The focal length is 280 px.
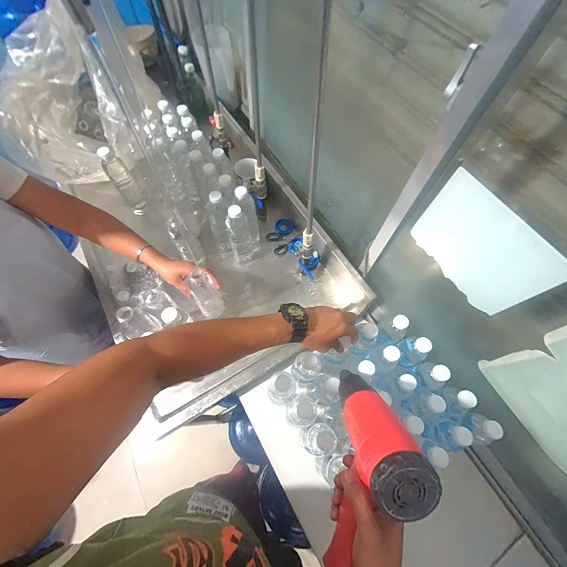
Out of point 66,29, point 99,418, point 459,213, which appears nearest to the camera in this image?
point 99,418

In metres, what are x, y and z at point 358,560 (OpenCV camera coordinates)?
(0.082, 0.300, 0.304)

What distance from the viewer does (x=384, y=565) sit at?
11.71 inches

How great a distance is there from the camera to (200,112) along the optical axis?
109.0cm

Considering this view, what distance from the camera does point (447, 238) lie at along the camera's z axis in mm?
498

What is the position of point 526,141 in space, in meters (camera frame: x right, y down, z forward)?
(0.478, -0.279, 0.552)

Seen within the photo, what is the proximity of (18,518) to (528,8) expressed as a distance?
63.5 centimetres

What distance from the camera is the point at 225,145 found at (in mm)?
944

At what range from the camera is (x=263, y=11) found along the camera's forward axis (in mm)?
737

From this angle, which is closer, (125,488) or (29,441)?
(29,441)

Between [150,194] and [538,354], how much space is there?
107.3 cm

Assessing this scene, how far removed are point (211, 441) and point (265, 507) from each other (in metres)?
0.566

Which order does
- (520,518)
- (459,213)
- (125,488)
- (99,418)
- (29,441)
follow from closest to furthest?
(29,441) → (99,418) → (459,213) → (520,518) → (125,488)

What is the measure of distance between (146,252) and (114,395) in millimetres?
446

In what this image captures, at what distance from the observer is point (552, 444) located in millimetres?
485

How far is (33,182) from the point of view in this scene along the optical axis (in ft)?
2.021

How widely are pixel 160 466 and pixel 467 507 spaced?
1379 millimetres

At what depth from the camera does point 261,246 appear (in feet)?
2.944

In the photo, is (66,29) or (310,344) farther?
(66,29)

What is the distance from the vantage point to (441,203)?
0.472 meters

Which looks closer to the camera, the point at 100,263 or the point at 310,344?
the point at 310,344

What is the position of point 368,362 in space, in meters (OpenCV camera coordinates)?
(0.177, 0.165, 0.583)

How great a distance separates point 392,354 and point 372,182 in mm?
388
